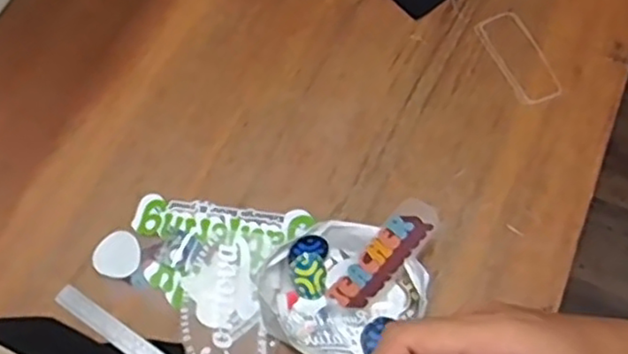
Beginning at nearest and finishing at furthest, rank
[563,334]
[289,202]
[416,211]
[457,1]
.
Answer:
[563,334]
[416,211]
[289,202]
[457,1]

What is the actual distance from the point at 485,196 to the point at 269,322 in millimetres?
319

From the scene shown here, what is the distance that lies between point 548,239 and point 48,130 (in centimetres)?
70.4

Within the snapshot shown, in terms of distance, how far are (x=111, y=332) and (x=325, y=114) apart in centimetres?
40.0

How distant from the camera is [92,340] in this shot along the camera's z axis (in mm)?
805

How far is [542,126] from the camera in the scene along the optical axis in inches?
35.28

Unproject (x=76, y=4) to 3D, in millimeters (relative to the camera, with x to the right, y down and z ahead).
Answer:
(-370, -268, 1033)

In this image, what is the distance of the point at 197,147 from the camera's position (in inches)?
35.92

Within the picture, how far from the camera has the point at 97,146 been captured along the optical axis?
927mm

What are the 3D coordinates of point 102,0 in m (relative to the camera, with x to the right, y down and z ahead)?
(-0.327, -0.273, 1.026)

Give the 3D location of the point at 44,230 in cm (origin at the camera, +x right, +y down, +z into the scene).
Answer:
(-35.4, 7.0, 87.2)

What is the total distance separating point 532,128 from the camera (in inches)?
35.27

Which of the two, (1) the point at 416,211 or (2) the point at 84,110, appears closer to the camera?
(1) the point at 416,211

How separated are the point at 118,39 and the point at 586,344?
863mm

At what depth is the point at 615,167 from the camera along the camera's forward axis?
1695 millimetres

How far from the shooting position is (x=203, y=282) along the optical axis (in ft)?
2.71

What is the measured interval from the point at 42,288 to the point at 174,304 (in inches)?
6.62

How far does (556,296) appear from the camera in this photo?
80.9cm

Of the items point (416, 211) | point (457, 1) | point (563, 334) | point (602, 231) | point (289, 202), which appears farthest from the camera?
point (602, 231)

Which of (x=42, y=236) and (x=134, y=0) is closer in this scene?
(x=42, y=236)

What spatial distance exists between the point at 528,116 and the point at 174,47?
1.680ft

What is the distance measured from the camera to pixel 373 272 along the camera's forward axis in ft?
2.59

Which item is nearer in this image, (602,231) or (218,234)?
(218,234)
